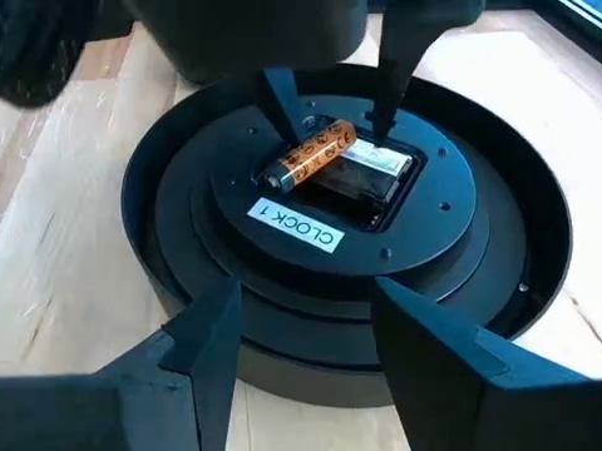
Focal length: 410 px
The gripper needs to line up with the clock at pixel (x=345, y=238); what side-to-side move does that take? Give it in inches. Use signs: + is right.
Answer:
0.7
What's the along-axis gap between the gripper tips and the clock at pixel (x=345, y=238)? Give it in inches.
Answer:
2.3
